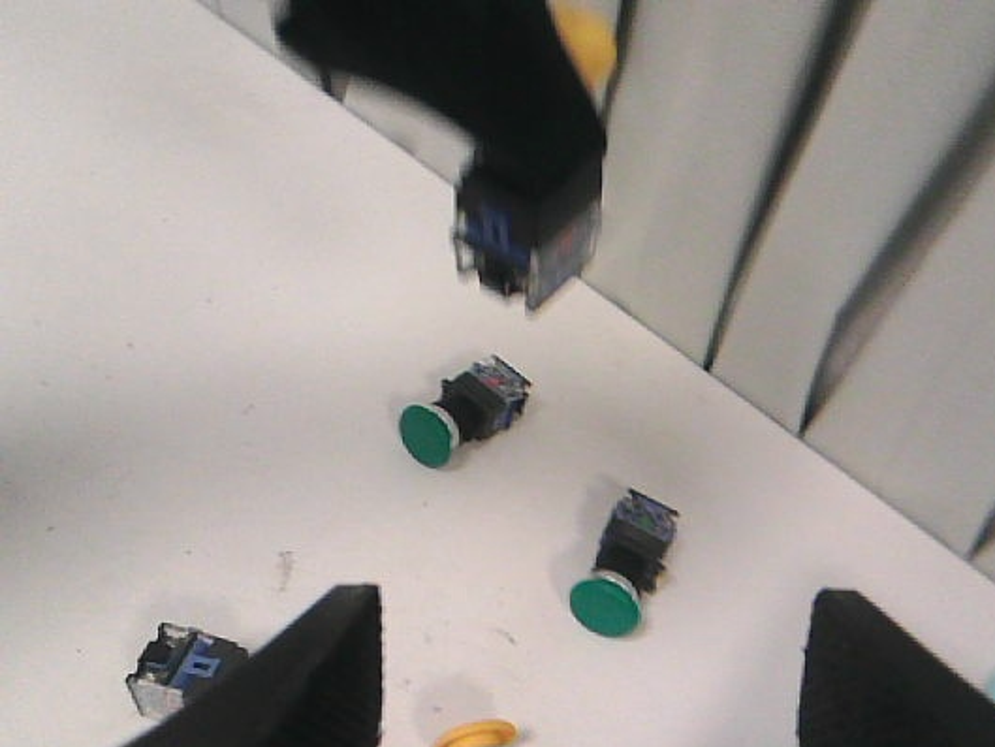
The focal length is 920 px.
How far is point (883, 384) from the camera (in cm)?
55.1
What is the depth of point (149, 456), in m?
0.47
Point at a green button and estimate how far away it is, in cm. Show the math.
Position in the image: (604, 606)
Edges: (573, 586), (634, 627)
Span in pixels = sqrt((634 - 573)^2 + (627 - 586)^2) = 73 px
Actual span: about 3.8 cm
Distance from the camera = focal length * actual span / span in pixels = 920 * 3.8 / 73 = 47.9 cm
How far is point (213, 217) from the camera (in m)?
0.58
